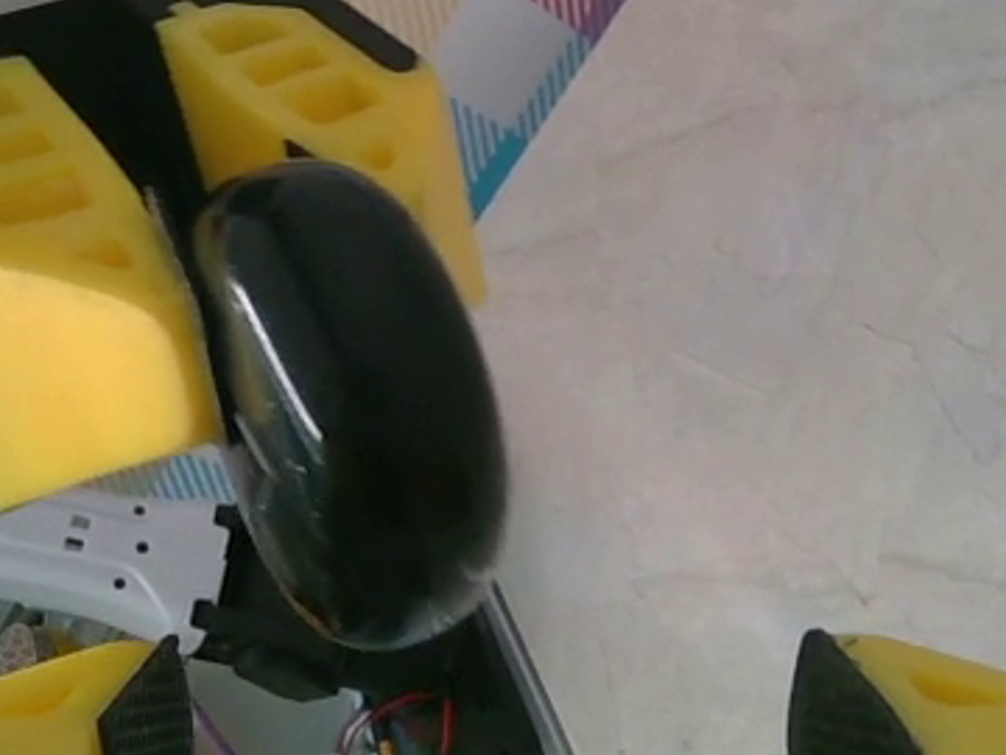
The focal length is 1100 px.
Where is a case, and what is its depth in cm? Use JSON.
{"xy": [359, 404], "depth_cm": 8.9}
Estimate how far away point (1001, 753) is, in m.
0.068
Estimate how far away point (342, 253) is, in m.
0.093
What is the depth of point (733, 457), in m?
0.488
